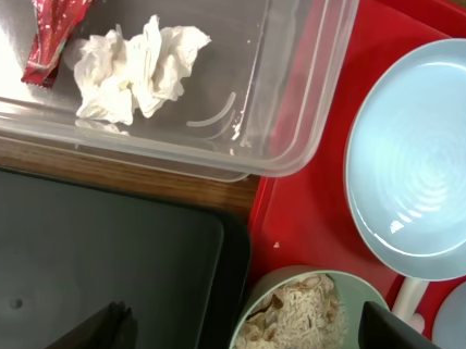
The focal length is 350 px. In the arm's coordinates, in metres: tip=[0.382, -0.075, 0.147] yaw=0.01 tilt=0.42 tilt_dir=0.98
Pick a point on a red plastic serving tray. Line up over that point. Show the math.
Red plastic serving tray: at (302, 223)
Spot straight below the gripper: (192, 219)
Gap right in the picture ≈ 0.082 m
Gap up in the picture ≈ -0.006 m
Picture right, in the arm's axes = (cos(yaw), sin(yaw)) = (cos(0.01), sin(0.01)) = (1.000, 0.010)
Picture up, in the arm's axes = (-sin(yaw), cos(yaw)) = (-0.010, 1.000)
Move = gap right * picture right + gap up * picture up = 0.082 * (1.000, 0.010) + (-0.006) * (-0.010, 1.000) = (0.082, -0.005) m
New position = tip + move = (0.382, -0.075) + (0.082, -0.005) = (0.464, -0.080) m
Length of the move = sqrt(0.082^2 + (-0.005)^2) = 0.082 m
Lined up before the move (within 0.02 m)? 0.082 >= 0.02, so no
